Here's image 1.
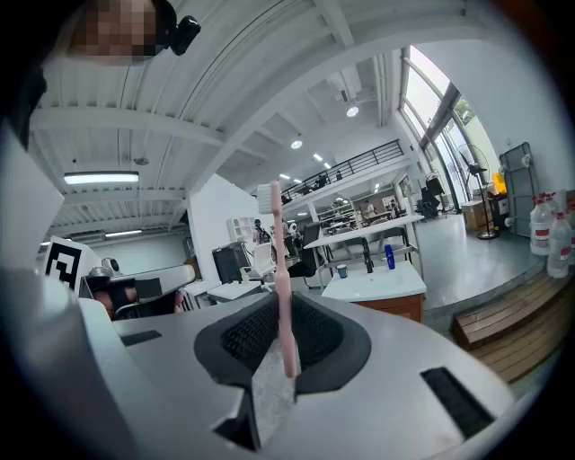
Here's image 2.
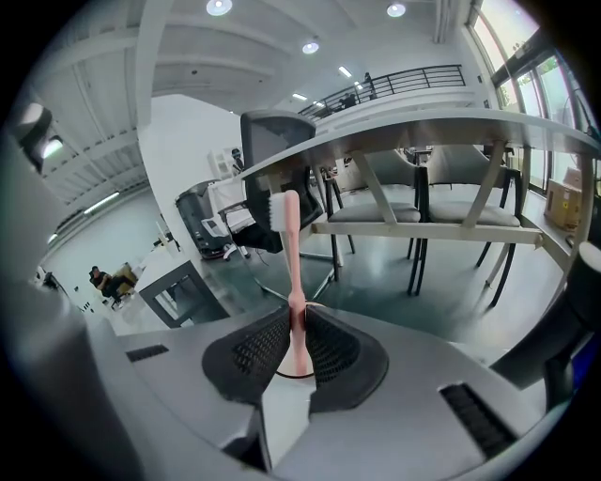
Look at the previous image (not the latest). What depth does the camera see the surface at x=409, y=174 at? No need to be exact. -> 15 ft
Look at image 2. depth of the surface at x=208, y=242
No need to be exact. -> 6 ft
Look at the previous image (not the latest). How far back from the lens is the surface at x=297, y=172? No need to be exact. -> 25 ft
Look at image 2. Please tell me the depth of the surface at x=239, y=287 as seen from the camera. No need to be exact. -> 4 ft
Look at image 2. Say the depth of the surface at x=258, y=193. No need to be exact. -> 2 ft
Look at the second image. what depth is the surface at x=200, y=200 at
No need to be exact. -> 5 ft
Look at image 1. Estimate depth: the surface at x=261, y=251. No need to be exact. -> 7 ft
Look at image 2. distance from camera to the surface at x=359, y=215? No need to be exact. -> 2 ft
